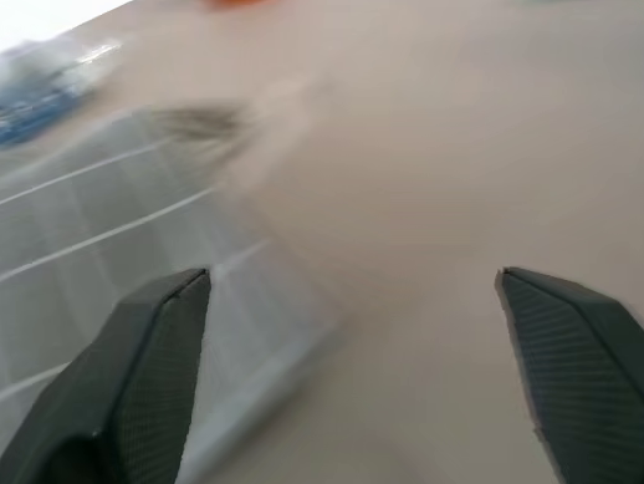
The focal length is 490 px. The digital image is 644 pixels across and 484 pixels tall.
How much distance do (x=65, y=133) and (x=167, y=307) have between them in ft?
0.972

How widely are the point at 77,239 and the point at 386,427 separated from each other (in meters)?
0.158

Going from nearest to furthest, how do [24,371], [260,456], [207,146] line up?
[260,456]
[24,371]
[207,146]

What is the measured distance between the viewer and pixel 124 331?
0.227 feet

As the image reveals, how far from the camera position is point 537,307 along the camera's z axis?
8.6 cm

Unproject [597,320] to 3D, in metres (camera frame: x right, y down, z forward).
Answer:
(0.040, 0.012, 0.072)

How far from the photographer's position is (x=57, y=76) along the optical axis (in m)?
0.373

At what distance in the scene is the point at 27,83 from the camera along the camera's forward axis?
0.363 meters

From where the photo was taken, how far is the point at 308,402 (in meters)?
0.137

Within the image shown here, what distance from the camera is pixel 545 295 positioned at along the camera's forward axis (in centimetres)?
8.4

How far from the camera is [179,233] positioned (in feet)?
0.676

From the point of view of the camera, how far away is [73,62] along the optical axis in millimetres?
383

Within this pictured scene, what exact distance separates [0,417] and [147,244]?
8.1 centimetres

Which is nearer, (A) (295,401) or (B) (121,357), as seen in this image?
(B) (121,357)

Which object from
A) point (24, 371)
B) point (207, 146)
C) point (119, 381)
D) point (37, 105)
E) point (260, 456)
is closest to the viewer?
point (119, 381)

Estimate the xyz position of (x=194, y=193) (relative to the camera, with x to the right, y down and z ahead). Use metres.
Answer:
(-0.059, -0.023, 0.228)

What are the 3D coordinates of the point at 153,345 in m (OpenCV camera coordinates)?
(-0.024, 0.015, 0.068)

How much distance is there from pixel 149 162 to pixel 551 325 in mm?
222

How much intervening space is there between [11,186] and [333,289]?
0.198 m

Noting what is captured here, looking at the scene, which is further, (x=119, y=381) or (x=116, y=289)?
(x=116, y=289)

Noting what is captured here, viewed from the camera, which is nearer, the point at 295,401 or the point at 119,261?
the point at 295,401

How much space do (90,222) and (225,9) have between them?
13.97 inches

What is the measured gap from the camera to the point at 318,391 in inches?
5.49
